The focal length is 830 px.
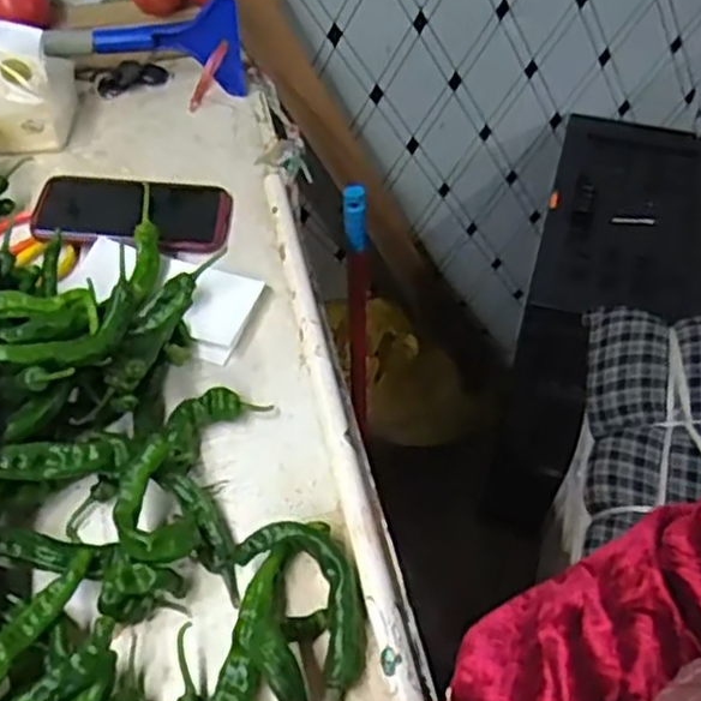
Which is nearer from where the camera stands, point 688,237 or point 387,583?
point 387,583

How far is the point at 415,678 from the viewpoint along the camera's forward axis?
20.42 inches

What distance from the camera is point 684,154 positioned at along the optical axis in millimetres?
1311

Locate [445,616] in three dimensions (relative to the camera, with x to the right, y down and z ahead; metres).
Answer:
(0.167, 0.463, 1.465)

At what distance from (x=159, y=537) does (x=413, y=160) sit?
0.923 meters

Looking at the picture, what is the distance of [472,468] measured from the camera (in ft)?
4.776

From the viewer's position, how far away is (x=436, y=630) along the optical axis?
1.455 m

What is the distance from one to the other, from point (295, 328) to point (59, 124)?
357mm

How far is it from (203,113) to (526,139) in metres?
0.678

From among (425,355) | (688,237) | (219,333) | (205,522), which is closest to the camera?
(205,522)

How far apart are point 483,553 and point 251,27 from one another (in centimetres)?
97.0

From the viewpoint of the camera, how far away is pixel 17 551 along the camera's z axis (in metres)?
0.549

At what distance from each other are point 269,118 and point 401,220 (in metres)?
0.540

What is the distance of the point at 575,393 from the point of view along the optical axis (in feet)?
3.666

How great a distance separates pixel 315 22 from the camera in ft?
3.576

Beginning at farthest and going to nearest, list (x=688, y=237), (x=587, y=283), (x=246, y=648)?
(x=688, y=237) > (x=587, y=283) > (x=246, y=648)

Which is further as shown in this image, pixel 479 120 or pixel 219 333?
pixel 479 120

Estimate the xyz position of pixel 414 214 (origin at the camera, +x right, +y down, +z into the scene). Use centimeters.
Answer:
(11.0, -23.2, 141.2)

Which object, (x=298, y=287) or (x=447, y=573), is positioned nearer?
(x=298, y=287)

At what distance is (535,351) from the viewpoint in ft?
3.605

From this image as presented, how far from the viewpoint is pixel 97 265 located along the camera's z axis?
2.524ft

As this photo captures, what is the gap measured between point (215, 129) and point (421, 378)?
0.644 m

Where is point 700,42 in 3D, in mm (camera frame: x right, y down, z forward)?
(612, -538, 1433)
